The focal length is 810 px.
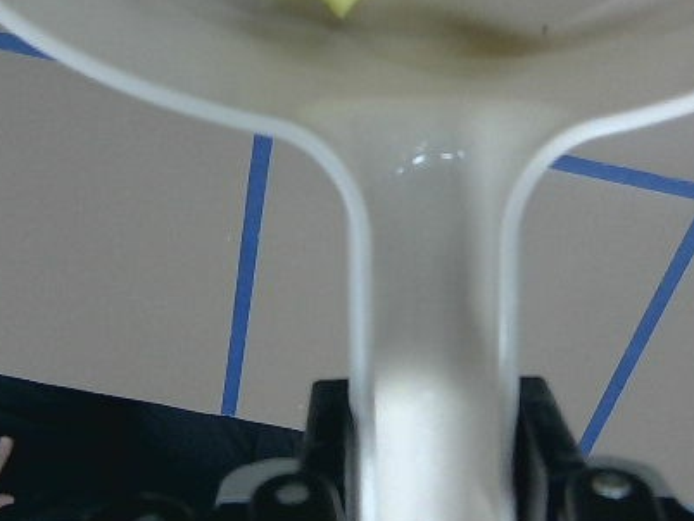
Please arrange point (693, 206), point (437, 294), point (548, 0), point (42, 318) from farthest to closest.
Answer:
point (42, 318) → point (693, 206) → point (548, 0) → point (437, 294)

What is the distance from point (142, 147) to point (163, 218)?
0.046 metres

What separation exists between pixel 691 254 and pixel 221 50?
1.146ft

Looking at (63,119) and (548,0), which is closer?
(548,0)

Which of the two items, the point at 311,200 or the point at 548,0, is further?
the point at 311,200

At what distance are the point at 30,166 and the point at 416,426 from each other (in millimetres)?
372

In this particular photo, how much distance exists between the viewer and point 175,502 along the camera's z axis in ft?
0.370

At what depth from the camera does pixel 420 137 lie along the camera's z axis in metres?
0.148

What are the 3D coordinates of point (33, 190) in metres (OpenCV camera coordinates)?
(-0.178, -0.040, 0.464)

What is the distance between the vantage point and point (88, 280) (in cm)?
50.0

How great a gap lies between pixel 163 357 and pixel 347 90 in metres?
0.391

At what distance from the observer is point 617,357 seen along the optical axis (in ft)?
1.635

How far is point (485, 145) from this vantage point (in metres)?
0.147

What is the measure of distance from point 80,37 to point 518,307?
1.205 ft

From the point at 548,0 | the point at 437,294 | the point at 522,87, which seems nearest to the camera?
the point at 437,294

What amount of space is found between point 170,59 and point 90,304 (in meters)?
0.373

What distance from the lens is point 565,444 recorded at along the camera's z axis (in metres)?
0.129

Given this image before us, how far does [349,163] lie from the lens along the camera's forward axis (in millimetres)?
149

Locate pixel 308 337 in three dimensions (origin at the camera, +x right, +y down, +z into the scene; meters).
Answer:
(-0.024, 0.048, 0.509)

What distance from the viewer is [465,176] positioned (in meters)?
0.146

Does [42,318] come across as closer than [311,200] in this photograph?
No

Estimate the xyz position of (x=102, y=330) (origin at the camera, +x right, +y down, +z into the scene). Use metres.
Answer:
(-0.156, 0.044, 0.524)

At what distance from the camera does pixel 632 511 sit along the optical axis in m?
0.105
